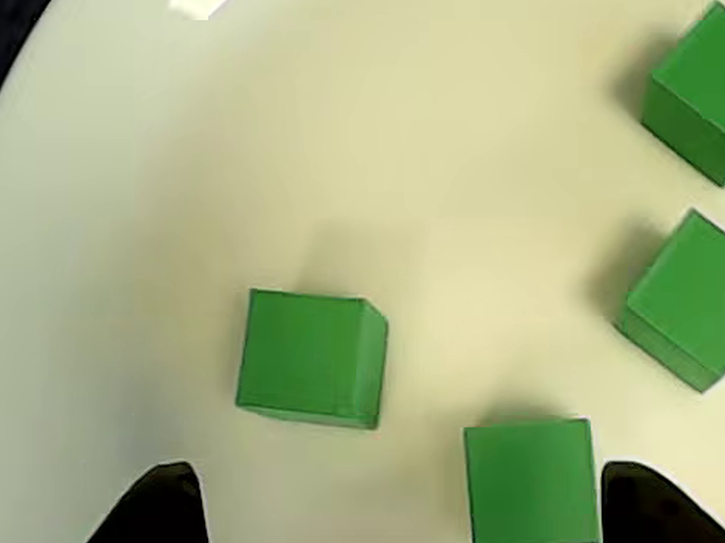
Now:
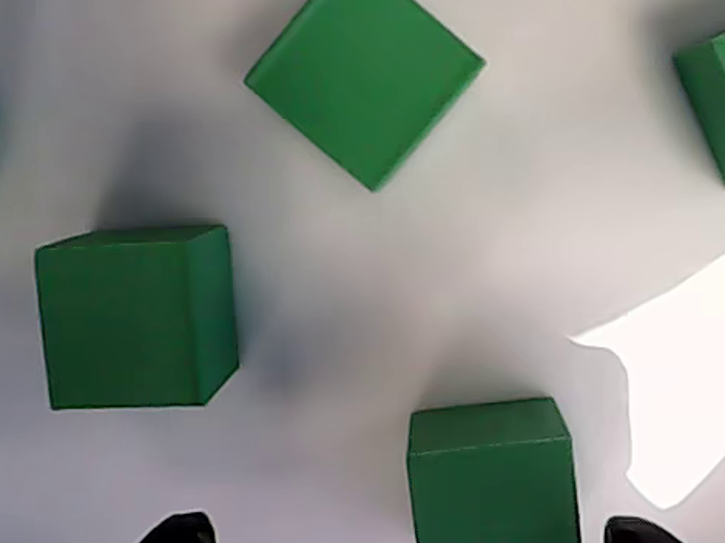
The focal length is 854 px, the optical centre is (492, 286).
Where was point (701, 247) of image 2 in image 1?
out of view
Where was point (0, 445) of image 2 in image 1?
out of view
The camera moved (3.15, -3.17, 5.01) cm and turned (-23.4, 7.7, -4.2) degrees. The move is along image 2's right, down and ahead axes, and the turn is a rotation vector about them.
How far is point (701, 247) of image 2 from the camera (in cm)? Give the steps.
In image 1: out of view, so can't triangulate
Depth by eye: about 13.0 cm
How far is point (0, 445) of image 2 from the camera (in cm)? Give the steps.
In image 1: out of view, so can't triangulate
Depth by eye: about 12.4 cm
